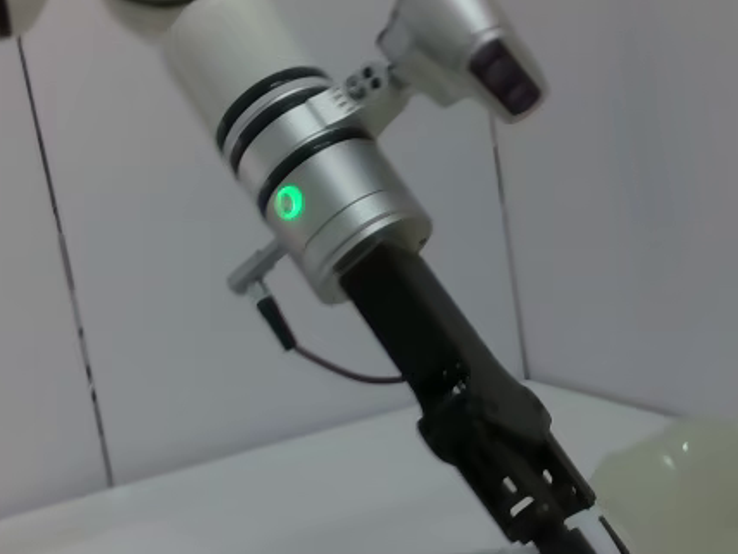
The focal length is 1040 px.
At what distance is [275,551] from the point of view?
66.7 centimetres

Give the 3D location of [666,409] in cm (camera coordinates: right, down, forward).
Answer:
(23.5, 10.5, 81.8)

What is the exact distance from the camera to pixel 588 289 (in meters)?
0.881

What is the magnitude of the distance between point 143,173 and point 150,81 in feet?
0.237

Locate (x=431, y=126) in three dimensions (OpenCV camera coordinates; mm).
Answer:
(57, -136, 946)

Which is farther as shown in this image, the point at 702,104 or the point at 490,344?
the point at 490,344

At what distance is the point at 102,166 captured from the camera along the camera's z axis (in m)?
0.835

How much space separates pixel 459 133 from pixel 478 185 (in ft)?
0.168

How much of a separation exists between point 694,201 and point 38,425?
1.735 feet

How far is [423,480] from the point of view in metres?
0.761

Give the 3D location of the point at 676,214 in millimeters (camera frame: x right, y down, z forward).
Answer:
(226, -45, 762)

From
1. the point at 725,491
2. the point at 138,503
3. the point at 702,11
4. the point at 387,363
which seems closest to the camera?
the point at 725,491

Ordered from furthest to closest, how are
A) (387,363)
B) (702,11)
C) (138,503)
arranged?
(387,363), (138,503), (702,11)

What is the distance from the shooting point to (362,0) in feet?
2.976

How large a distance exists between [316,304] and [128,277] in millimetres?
164

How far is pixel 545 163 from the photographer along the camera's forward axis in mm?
906

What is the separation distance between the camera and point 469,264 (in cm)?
97.3

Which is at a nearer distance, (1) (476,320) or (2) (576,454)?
(2) (576,454)

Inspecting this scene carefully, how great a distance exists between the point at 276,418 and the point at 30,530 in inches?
8.74

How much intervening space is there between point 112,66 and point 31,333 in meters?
0.218

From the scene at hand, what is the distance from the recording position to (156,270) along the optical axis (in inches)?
33.78

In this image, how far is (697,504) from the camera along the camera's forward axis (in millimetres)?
581

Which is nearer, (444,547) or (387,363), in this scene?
(444,547)
